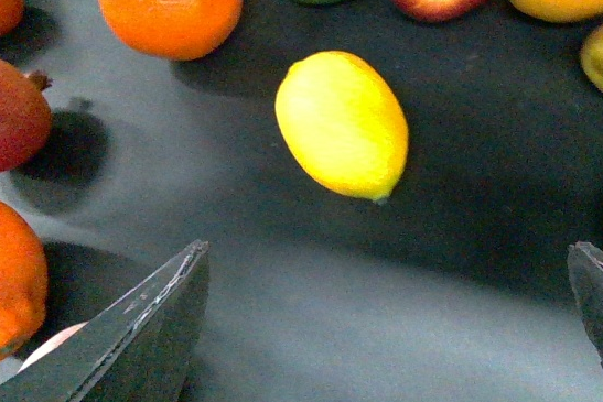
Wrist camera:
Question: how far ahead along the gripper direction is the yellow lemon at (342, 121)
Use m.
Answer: The yellow lemon at (342, 121) is 0.127 m ahead.

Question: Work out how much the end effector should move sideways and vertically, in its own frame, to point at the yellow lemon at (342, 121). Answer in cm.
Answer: Go 1.3 cm to the left and 2.5 cm down.

